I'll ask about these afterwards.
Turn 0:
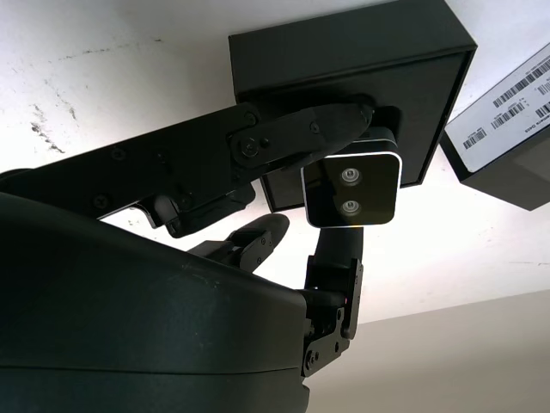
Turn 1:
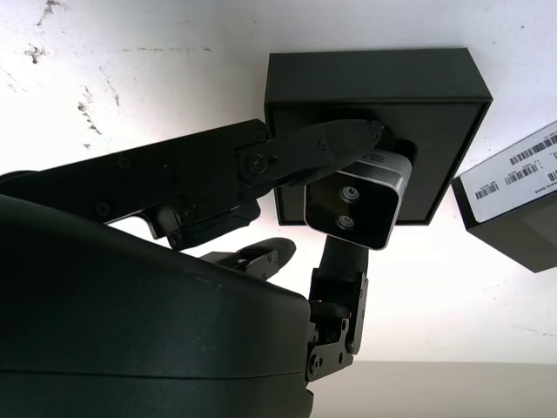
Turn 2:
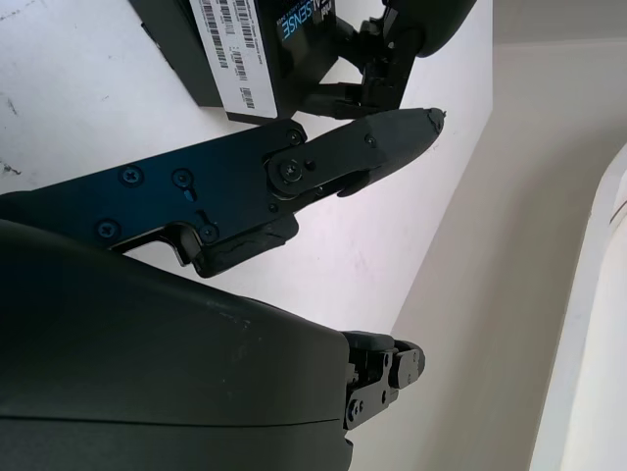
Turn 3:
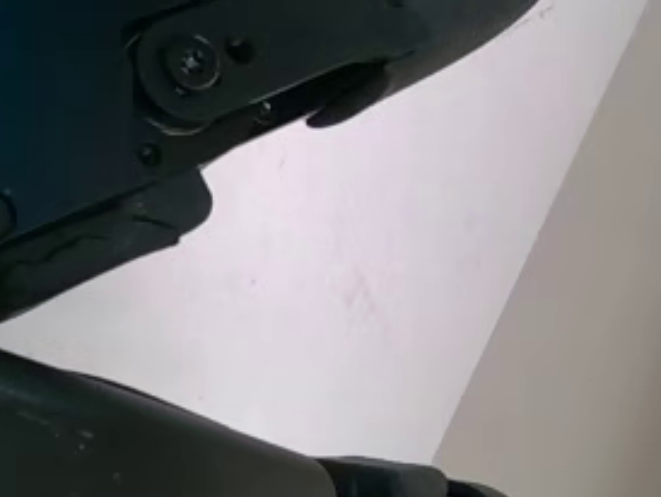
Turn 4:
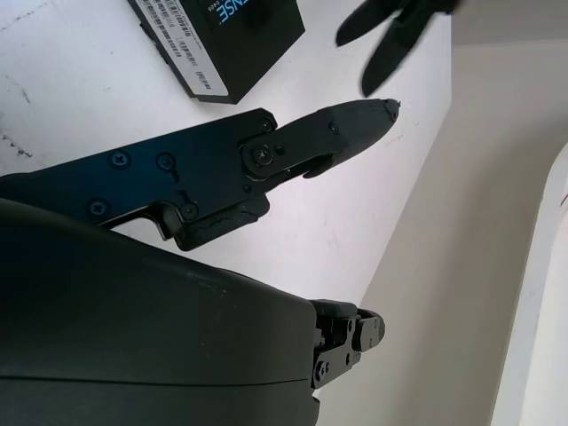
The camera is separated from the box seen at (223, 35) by 22.4 cm.
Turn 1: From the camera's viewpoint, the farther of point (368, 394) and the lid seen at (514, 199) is point (368, 394).
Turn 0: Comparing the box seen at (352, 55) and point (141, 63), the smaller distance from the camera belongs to the box seen at (352, 55).
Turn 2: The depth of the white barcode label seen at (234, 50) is 20.4 cm.
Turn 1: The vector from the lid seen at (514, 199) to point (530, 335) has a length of 35.9 cm.
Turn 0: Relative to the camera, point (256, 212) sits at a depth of 24.8 cm.
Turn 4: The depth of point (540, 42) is 109.0 cm.
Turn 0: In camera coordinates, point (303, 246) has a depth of 31.9 cm.
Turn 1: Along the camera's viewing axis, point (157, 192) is 7.8 cm out.
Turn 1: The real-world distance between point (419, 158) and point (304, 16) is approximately 7.8 cm.
